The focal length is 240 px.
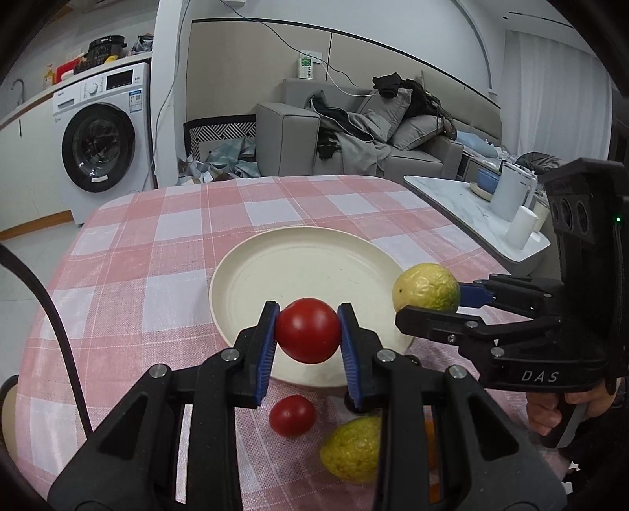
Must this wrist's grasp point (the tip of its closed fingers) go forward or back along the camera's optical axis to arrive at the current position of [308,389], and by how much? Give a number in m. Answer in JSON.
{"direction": "forward", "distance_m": 0.032}

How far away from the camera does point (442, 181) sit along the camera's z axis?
3.281 ft

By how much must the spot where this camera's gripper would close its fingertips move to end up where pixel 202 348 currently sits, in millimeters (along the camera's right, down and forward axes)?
(-89, 53, 48)

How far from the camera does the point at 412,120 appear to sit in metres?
1.401

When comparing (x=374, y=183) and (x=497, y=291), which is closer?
(x=497, y=291)

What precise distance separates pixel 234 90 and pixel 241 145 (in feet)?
1.407

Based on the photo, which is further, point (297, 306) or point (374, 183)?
point (374, 183)

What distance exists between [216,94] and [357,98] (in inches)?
40.05

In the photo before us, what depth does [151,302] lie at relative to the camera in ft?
0.673

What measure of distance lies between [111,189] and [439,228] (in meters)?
1.429

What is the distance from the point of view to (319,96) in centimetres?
125.2

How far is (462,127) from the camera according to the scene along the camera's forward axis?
2069mm

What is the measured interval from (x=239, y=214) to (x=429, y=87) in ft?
7.710

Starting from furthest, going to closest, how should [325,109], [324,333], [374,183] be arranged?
[325,109]
[374,183]
[324,333]

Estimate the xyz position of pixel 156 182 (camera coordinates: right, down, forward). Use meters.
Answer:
(-0.838, -0.349, 1.119)

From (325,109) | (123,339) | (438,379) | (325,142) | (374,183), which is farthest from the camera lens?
(325,109)

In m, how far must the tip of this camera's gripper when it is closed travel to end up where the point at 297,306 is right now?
0.024

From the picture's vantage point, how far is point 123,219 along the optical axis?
1.036 ft

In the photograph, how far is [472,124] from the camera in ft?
6.961

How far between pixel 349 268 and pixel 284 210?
0.529ft

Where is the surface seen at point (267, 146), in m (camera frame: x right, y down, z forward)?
(-0.232, -0.569, 1.296)

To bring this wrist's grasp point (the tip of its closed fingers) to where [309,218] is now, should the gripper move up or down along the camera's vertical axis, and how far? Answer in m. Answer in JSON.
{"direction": "up", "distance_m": 0.076}

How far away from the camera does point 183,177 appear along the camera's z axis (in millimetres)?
1172

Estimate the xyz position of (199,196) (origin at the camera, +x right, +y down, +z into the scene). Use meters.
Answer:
(-0.196, -0.089, 0.400)

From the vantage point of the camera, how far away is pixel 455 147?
140.0 cm

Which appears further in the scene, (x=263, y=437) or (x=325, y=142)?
(x=325, y=142)

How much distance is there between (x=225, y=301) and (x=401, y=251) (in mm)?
244
